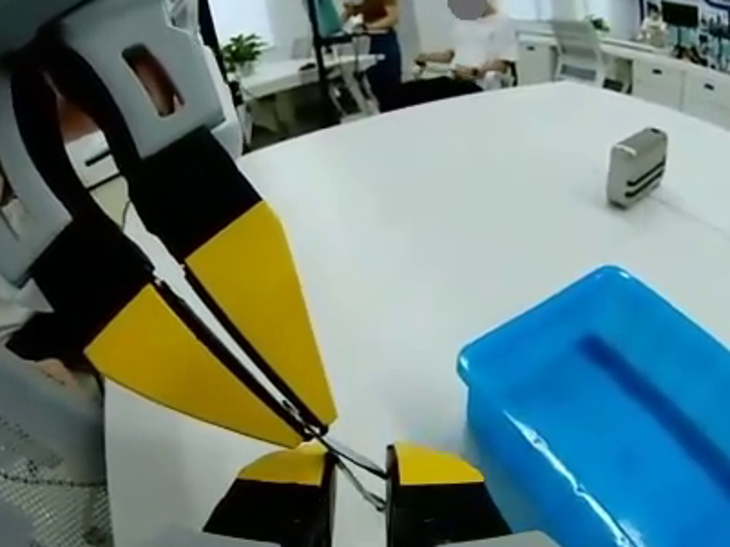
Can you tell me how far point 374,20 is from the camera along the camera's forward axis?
2071mm

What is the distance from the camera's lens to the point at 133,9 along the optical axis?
0.06 metres

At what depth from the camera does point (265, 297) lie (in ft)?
0.23

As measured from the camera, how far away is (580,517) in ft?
0.35

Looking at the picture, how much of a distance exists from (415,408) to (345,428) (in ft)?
0.14

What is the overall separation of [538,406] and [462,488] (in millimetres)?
140

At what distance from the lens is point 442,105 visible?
28.99 inches

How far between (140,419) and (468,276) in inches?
10.55

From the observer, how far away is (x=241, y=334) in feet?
0.23

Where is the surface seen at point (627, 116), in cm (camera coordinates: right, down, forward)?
(53.8, -31.1, 59.5)

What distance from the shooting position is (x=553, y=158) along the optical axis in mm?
458

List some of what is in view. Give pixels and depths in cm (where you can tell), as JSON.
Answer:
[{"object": "container", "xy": [643, 431], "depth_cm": 15.6}, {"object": "small metal block", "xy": [638, 169], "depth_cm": 30.8}, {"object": "thin tweezers", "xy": [238, 337]}]

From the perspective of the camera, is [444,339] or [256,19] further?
[256,19]

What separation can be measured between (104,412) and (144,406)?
0.04 metres

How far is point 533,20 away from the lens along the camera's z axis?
387.5 centimetres

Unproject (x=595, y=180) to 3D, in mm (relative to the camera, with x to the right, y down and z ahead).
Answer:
(281, -110, 395)

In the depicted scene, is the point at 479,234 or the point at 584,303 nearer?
the point at 584,303
